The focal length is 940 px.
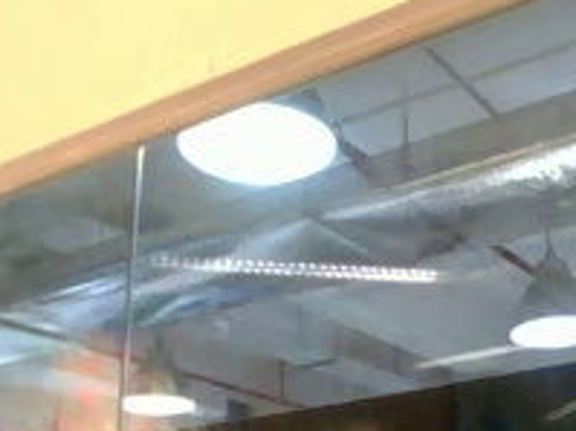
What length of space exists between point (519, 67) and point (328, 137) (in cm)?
44.6

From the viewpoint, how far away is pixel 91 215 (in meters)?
2.27

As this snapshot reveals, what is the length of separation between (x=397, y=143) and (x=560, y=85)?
33.9 centimetres

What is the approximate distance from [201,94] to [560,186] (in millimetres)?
682

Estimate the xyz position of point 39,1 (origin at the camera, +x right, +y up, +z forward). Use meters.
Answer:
(-0.433, 0.377, 1.771)

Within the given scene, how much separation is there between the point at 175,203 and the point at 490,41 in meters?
0.94

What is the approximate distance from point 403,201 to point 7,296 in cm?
120.3

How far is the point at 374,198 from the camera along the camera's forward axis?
193.9cm

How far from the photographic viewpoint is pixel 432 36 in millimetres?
1254

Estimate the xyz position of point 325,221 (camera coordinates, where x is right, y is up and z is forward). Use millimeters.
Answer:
(85, -14, 1997)

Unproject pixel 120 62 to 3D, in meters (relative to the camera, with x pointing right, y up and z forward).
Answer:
(-0.261, 0.242, 1.574)

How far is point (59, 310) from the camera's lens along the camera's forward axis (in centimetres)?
245.7

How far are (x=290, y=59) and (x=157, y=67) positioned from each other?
25.8 cm

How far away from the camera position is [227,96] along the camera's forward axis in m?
1.43

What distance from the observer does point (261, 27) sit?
1.40m

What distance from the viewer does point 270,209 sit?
2071mm

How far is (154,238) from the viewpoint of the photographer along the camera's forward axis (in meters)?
2.32

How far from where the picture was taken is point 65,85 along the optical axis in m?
1.64
